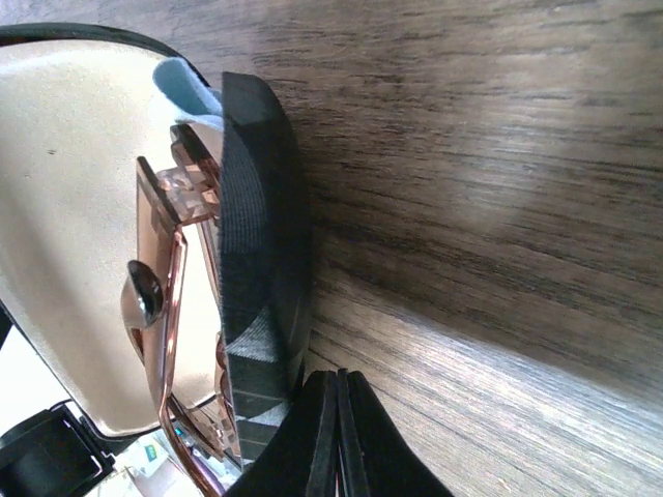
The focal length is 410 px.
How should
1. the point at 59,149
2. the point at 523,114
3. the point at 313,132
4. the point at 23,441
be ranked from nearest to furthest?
the point at 523,114, the point at 313,132, the point at 59,149, the point at 23,441

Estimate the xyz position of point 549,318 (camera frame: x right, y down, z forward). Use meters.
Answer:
(0.042, 0.013, 0.076)

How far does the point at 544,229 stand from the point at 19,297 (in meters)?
0.140

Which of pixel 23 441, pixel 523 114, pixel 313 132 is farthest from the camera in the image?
pixel 23 441

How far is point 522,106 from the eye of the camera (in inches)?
2.39

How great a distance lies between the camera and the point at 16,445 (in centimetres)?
34.9

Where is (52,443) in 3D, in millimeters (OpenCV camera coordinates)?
(-253, 178, 365)

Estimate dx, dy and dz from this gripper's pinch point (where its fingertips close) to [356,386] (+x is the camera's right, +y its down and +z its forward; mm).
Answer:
(4, -6, -13)

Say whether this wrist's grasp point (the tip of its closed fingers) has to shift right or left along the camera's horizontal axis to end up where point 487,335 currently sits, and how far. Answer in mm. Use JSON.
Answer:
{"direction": "right", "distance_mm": 33}

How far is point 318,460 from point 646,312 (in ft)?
0.186

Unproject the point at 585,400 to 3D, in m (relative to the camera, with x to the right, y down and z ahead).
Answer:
(0.051, 0.030, 0.080)

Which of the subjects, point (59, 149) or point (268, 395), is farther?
point (59, 149)

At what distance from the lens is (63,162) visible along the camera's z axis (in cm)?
11.5

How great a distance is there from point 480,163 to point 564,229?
0.017 meters

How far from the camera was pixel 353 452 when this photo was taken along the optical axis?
0.202ft

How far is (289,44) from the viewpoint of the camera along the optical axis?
0.084 m

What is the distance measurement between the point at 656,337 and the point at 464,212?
0.036 m

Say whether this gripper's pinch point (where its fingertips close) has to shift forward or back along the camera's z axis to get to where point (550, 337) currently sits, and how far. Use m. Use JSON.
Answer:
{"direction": "back", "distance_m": 0.017}

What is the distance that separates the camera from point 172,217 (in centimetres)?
8.6

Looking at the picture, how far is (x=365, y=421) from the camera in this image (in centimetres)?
6.8

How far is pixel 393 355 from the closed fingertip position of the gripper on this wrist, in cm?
2.7

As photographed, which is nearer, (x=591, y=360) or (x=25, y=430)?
(x=591, y=360)

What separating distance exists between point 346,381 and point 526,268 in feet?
0.139

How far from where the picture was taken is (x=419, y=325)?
102 mm

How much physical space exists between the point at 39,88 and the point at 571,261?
4.93 inches

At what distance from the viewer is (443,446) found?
12.3cm

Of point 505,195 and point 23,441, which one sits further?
point 23,441
